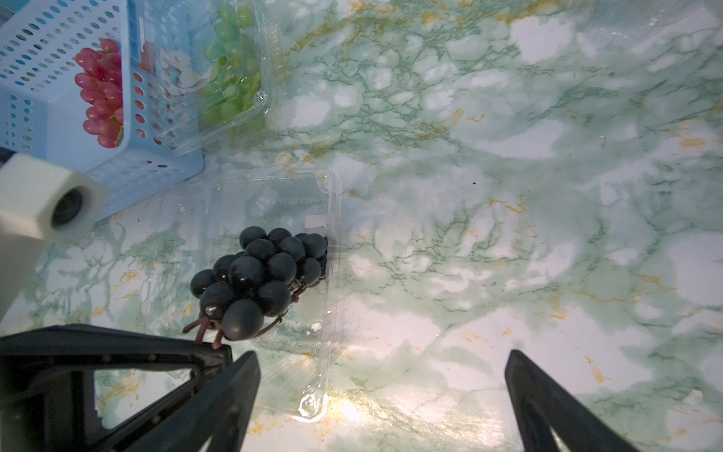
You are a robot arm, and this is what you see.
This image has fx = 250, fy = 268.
Q1. how far the container at column 269, row 200 from gripper fingers
Use cm. Number only.
A1. 22.1

